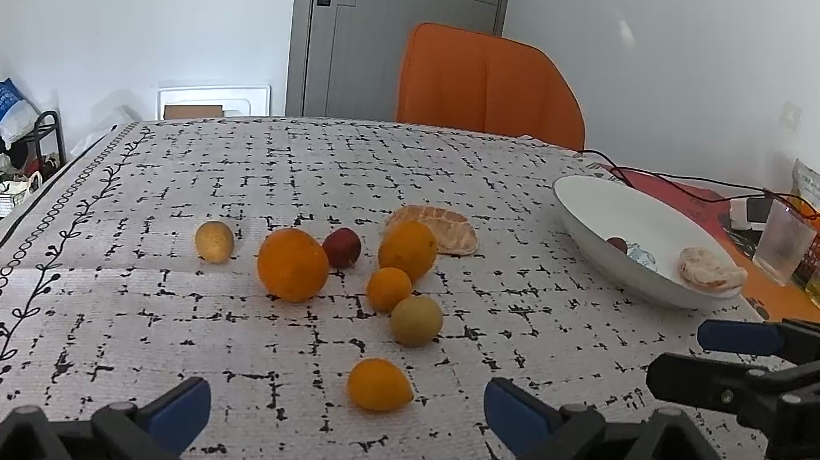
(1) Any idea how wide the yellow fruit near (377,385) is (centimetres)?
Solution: 2.8
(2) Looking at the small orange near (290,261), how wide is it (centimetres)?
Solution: 4.0
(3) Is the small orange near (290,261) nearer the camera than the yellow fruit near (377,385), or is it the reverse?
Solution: yellow fruit
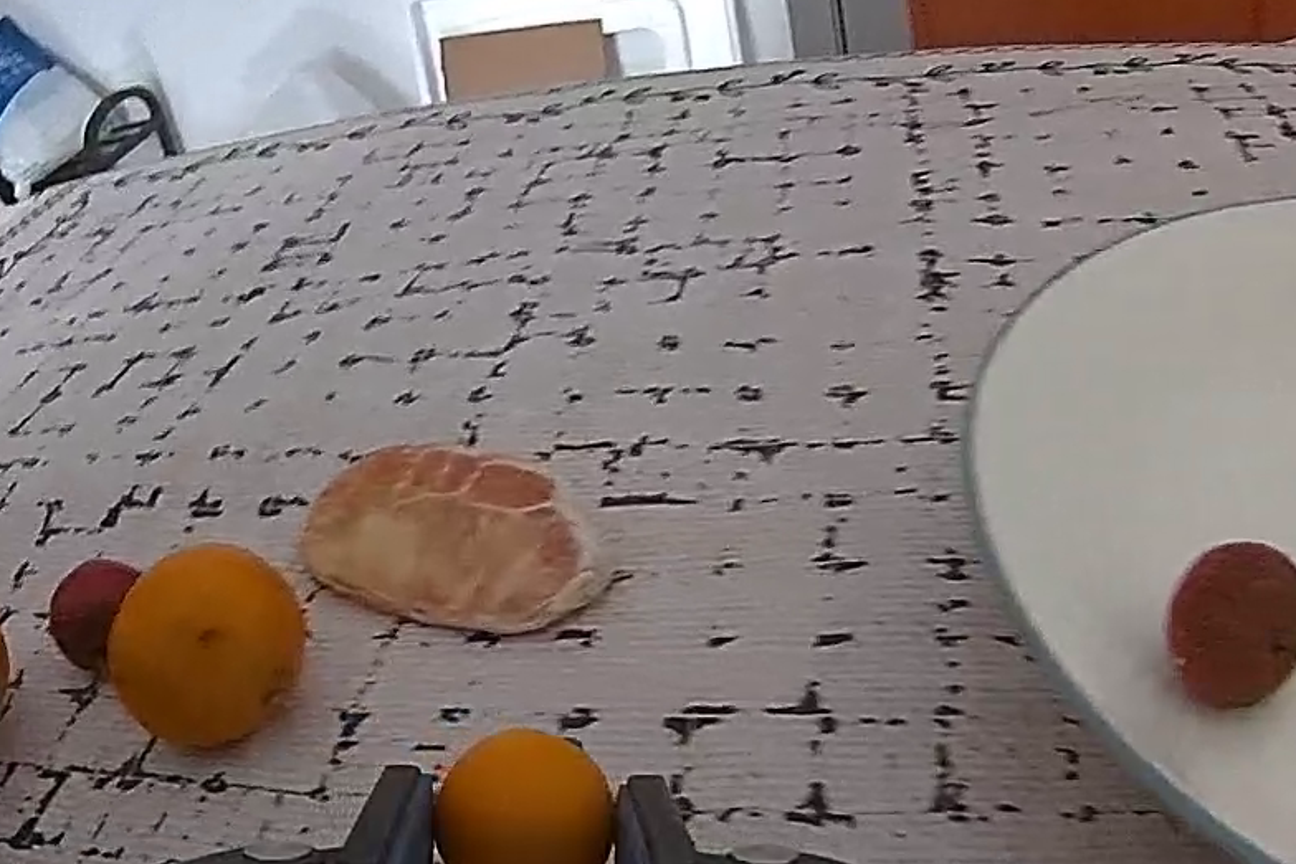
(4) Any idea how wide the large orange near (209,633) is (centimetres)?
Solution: 3.5
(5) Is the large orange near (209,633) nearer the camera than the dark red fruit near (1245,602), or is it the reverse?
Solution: dark red fruit
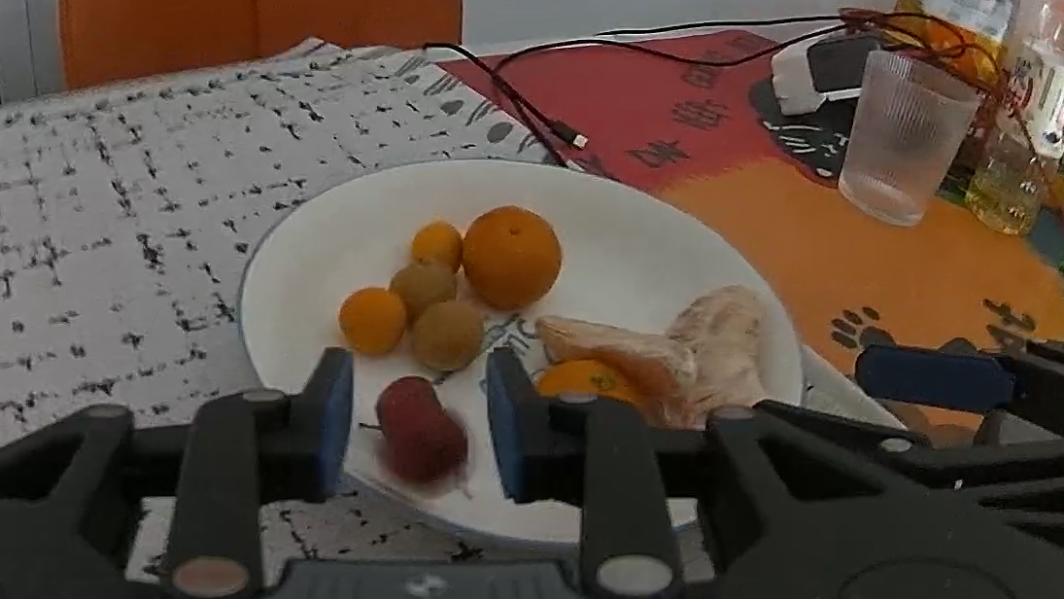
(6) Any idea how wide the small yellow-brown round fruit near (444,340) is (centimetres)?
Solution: 2.6
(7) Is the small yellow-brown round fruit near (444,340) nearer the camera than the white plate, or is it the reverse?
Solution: small yellow-brown round fruit
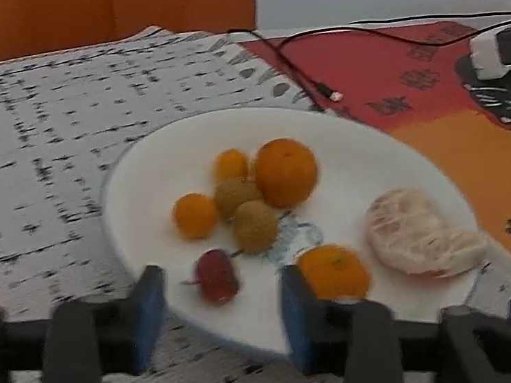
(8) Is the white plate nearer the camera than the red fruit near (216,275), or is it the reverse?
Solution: red fruit
